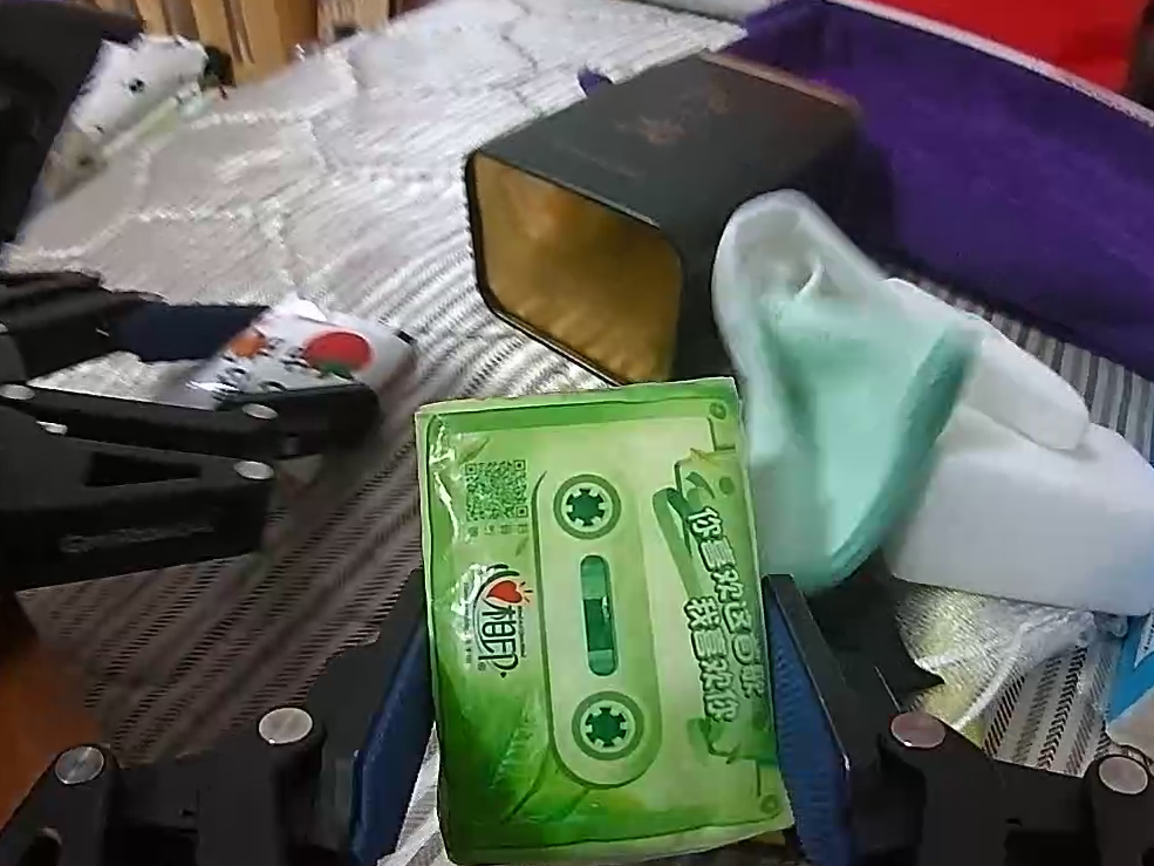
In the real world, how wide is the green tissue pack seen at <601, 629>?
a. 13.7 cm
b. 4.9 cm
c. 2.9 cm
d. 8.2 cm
b
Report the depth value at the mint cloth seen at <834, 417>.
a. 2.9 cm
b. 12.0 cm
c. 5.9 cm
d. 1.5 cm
b
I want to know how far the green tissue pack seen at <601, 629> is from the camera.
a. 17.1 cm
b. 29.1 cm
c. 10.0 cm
c
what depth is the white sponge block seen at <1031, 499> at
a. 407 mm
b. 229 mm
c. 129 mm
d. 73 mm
c
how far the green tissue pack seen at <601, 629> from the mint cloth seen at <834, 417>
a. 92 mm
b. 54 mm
b
